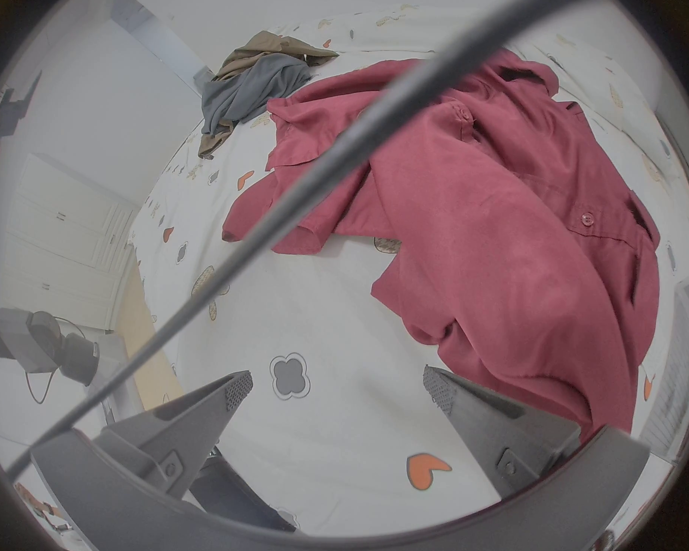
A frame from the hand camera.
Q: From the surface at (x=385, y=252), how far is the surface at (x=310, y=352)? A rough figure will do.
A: 112 mm
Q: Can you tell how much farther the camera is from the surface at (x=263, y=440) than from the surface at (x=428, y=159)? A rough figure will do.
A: 41 mm
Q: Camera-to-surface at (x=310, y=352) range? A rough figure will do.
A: 167 mm
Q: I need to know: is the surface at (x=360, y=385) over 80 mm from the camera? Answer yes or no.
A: yes
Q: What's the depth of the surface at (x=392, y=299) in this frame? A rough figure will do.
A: 143 mm
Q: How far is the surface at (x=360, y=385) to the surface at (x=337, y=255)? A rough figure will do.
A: 117 mm
